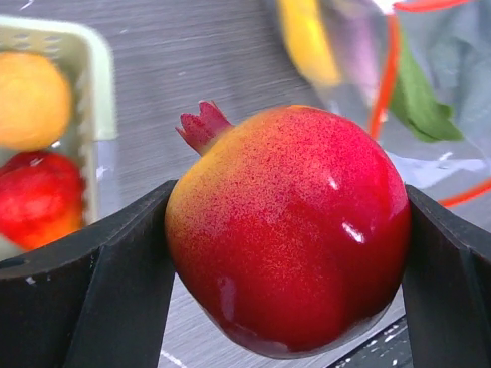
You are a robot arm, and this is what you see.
If the orange fruit at [20, 94] were in the middle of the frame, which direction, right or left, would the camera turn to put the red fruit at [287, 219] there instead? Format: JSON
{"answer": "right"}
If the orange fruit at [20, 94] slid steadily rightward across the picture while the red fruit at [287, 219] stayed put, would their side-to-side gap shrink at first? Format: JSON
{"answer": "yes"}
In a camera frame with z pointing forward, is the z-offset from the red fruit at [287, 219] to the orange fruit at [20, 94] positive or negative? Format: JSON
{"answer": "positive"}
Someone ordered these by distance from the lens, farthest first: the red fruit at [287, 219], then the orange fruit at [20, 94]. Is that correct or wrong? Format: JSON
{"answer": "wrong"}
